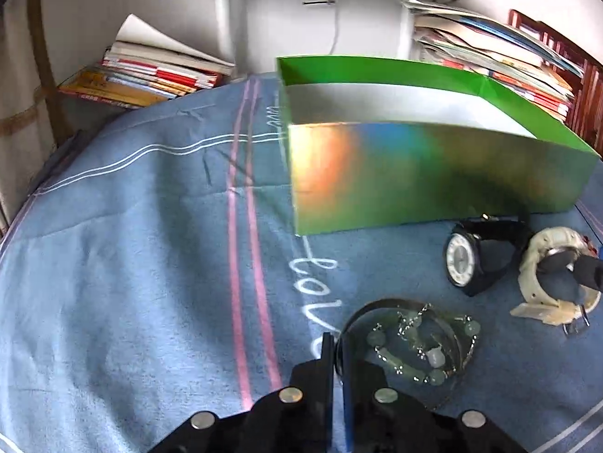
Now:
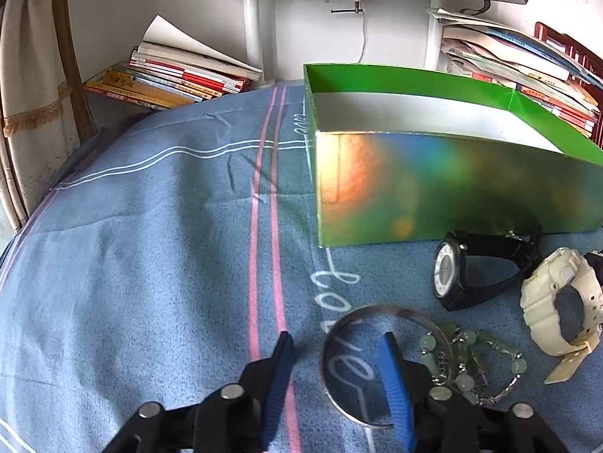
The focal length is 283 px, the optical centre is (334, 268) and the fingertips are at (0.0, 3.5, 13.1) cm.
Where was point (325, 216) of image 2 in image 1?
[301, 205]
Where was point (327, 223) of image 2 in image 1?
[303, 212]
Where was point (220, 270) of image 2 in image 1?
[201, 262]
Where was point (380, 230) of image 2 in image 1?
[355, 216]
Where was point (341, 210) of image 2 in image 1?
[316, 199]
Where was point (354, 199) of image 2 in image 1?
[328, 188]
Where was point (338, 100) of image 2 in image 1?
[311, 91]
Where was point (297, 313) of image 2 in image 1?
[277, 299]
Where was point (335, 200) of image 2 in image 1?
[310, 189]
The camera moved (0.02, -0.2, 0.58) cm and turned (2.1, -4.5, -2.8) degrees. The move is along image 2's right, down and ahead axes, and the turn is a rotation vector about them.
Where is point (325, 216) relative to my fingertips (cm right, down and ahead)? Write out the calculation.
Match in image 1: (301, 205)
Lens distortion: small
Without the rotation = (301, 205) rotated by (-2.1, 4.5, 2.8) degrees = (326, 215)
Parallax in x = 326 - 325 = 1 px, too small to triangulate
Depth: about 14.7 cm
Right of the camera = (x - centre x) * depth / focal length = (325 - 334) * 14.7 / 283 = -0.5 cm
Down from the camera = (y - centre y) * depth / focal length = (216 - 268) * 14.7 / 283 = -2.7 cm
From the fingertips = (right, down, depth) - fingertips = (-0.5, -2.7, 14.7) - (0.0, 3.5, 13.1) = (-0.5, -6.2, 1.6) cm
If I closed now, would that point be between the fingertips? no
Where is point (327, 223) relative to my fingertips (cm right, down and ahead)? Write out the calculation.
Match in image 1: (303, 212)
Lens distortion: small
Without the rotation = (303, 212) rotated by (-2.1, 4.5, 2.8) degrees = (328, 222)
Parallax in x = 328 - 327 = 1 px, too small to triangulate
Depth: about 15.2 cm
Right of the camera = (x - centre x) * depth / focal length = (327 - 334) * 15.2 / 283 = -0.4 cm
Down from the camera = (y - centre y) * depth / focal length = (223 - 268) * 15.2 / 283 = -2.4 cm
From the fingertips = (right, down, depth) - fingertips = (-0.4, -2.4, 15.2) - (0.0, 3.5, 13.1) = (-0.4, -5.9, 2.1) cm
If I closed now, would that point be between the fingertips? no
